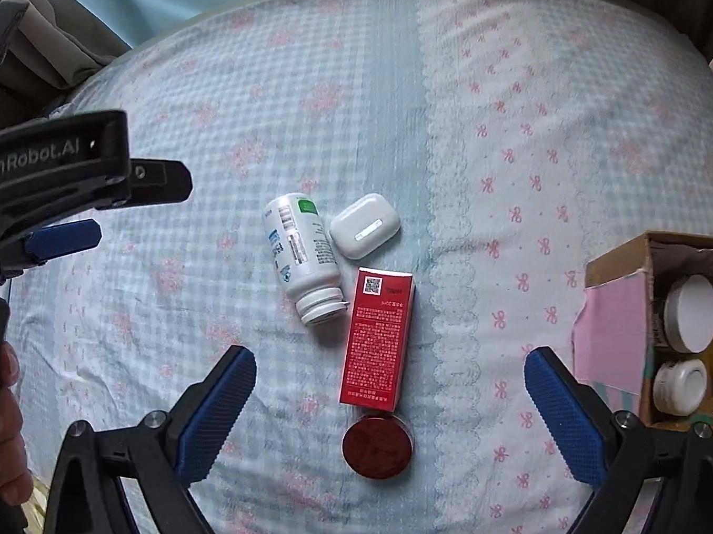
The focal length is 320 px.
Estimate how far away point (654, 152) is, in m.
0.267
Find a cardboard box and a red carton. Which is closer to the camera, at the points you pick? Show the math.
Cardboard box: pixel (619, 252), depth ≈ 19.5 cm
Red carton: pixel (380, 341), depth ≈ 23.0 cm
Depths: 19.5 < 23.0
Closer to the camera: cardboard box
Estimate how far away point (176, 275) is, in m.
0.298
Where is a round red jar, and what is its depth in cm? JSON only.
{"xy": [378, 447], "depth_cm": 21.1}
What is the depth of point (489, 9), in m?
0.338
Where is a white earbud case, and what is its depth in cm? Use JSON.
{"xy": [365, 226], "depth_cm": 27.3}
